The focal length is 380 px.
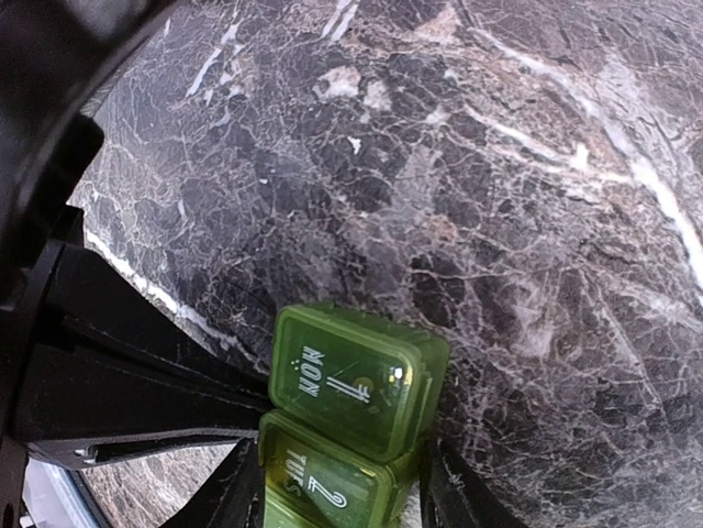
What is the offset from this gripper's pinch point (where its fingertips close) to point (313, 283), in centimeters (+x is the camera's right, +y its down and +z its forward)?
(-0.9, -4.6, 2.0)

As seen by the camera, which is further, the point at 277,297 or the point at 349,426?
the point at 277,297

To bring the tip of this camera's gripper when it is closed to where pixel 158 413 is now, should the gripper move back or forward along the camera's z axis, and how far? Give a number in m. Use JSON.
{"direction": "back", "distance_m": 0.019}

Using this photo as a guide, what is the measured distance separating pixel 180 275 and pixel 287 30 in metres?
0.10

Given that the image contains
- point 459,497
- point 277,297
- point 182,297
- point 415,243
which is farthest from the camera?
point 182,297

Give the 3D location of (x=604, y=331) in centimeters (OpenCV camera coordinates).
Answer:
(6.3, 1.6, 7.4)

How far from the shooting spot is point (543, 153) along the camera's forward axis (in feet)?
0.27

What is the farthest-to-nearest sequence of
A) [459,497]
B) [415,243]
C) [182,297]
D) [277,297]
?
[182,297]
[277,297]
[415,243]
[459,497]

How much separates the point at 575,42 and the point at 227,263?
131 millimetres

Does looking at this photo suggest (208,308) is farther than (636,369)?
Yes

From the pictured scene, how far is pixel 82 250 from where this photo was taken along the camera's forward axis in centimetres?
7.7

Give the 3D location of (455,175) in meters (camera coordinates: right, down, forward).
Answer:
(0.029, -0.023, 0.093)

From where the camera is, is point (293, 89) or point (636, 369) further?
point (293, 89)

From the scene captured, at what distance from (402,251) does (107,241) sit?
0.550ft

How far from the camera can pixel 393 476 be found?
76mm

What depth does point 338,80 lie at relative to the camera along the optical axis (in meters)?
0.11

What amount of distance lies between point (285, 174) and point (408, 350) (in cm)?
7.1

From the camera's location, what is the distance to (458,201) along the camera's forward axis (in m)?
0.09

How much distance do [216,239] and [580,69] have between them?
130 millimetres

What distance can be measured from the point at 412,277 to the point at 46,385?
9.1 centimetres

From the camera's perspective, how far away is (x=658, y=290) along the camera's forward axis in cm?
6.7

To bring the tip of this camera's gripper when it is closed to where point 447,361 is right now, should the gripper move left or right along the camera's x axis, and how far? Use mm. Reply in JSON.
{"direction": "right", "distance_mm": 26}

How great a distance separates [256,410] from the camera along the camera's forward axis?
0.319ft

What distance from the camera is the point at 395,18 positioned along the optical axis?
0.10m

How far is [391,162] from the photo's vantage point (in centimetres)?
10.1

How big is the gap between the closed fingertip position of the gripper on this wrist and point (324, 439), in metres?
0.01

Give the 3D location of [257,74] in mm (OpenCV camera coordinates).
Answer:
(-31, -71, 126)
